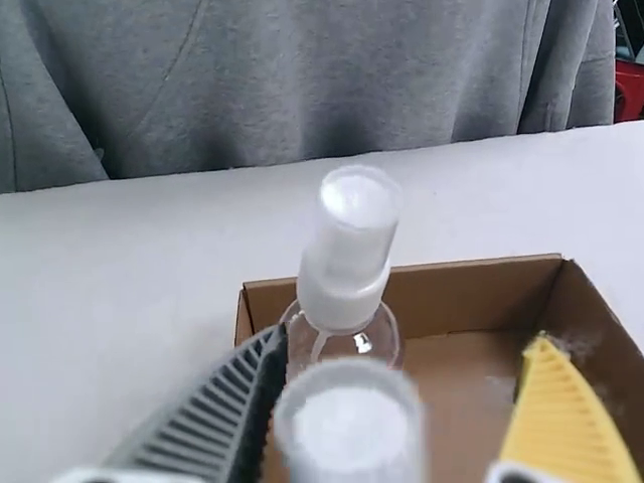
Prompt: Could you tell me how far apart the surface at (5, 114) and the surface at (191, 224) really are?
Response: 0.181 m

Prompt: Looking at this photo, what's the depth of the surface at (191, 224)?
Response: 0.341 m

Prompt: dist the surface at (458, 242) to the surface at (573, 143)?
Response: 0.175 m

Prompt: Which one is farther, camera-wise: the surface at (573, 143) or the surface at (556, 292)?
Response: the surface at (573, 143)

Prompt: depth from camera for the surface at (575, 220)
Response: 0.321 m

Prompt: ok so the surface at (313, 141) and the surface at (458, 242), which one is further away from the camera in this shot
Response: the surface at (313, 141)

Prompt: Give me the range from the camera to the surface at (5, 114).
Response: 0.364 m

